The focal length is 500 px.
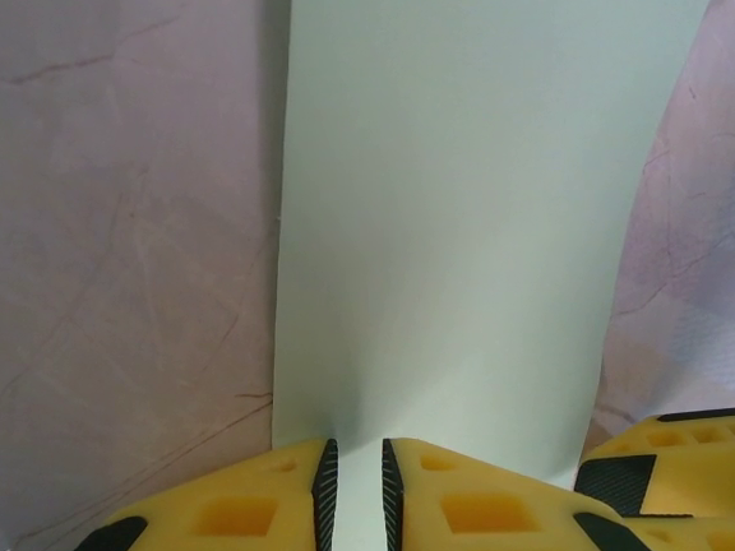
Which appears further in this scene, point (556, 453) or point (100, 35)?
point (556, 453)

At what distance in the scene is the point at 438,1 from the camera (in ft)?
0.224

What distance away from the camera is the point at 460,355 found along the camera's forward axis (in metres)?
0.105

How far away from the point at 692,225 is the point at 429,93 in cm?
11.7

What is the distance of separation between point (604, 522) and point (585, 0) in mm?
81

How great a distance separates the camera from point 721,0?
0.364 feet

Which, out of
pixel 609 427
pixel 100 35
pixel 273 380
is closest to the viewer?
pixel 100 35

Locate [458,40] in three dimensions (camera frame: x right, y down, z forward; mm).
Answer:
(13, -34, 73)

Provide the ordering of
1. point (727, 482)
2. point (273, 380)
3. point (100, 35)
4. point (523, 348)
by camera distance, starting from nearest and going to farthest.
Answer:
point (100, 35), point (273, 380), point (523, 348), point (727, 482)

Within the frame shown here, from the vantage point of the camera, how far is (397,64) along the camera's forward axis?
0.069 metres

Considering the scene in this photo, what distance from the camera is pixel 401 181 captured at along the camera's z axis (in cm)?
7.7

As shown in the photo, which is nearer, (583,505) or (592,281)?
(583,505)

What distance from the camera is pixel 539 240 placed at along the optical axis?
106mm

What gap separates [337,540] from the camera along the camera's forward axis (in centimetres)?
10.6

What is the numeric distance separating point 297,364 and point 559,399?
94 mm

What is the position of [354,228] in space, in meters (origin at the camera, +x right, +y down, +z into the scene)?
(-0.002, -0.007, 0.076)

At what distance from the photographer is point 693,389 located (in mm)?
224

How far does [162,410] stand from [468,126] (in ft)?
0.207

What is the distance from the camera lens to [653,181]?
0.126 m

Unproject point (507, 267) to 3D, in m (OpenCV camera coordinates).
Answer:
(0.028, -0.002, 0.103)

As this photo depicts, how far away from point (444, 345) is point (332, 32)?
2.45 inches

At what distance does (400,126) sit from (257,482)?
55 mm

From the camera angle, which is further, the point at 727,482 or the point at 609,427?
the point at 609,427
